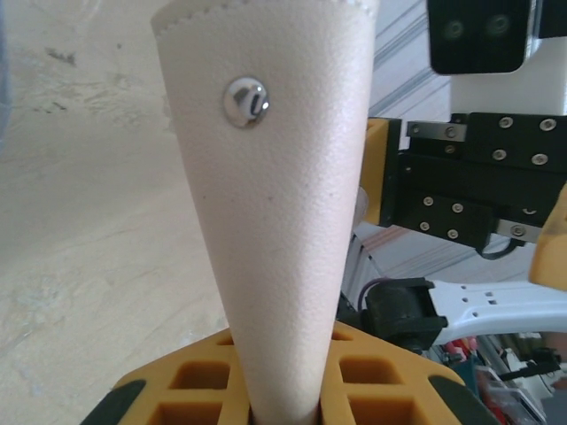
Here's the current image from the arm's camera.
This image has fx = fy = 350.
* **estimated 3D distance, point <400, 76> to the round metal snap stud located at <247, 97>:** 645 mm
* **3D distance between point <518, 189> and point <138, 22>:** 556 mm
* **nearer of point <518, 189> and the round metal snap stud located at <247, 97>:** the round metal snap stud located at <247, 97>
